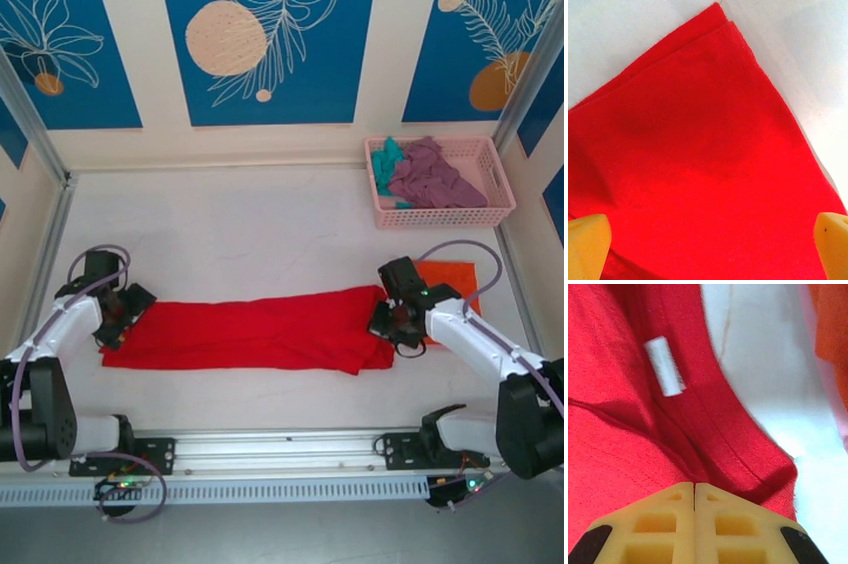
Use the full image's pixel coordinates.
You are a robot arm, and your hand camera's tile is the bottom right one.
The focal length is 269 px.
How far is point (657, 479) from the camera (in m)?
0.127
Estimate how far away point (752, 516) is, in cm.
7.0
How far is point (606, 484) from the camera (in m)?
0.136
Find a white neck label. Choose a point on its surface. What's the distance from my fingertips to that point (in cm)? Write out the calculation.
Where the fingertips would meet: pixel (695, 496), depth ≈ 9.4 cm
White neck label: pixel (664, 366), depth ≈ 12.0 cm
Forward = object depth − fingertip depth = 12.0 − 9.4 = 2.6 cm
Right of the fingertips ≈ -1.4 cm
Down from the fingertips ≈ -4.9 cm
Straight-line distance = √(forward² + right² + down²) = √(2.6² + (-1.4)² + (-4.9)²) = 5.7 cm
